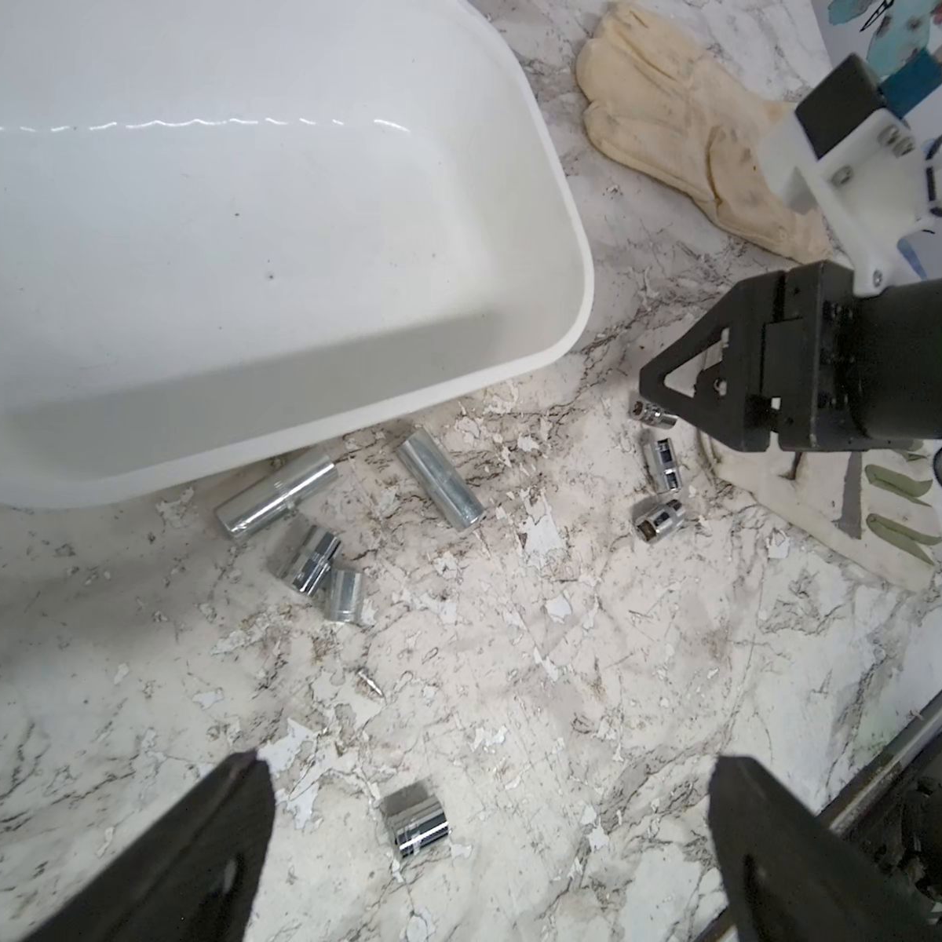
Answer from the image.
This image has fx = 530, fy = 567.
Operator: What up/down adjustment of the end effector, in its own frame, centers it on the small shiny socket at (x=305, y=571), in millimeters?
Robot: Move 38 mm down.
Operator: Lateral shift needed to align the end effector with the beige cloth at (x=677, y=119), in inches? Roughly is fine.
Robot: 5 in to the right, roughly.
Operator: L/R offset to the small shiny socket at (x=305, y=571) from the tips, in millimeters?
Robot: My estimate is 73 mm to the left.
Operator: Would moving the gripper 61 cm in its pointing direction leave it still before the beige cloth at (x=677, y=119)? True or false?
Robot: False.
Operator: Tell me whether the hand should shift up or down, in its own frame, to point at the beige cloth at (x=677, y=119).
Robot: Move the gripper up.
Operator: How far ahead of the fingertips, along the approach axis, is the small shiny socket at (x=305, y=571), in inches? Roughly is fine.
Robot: About 4 in.
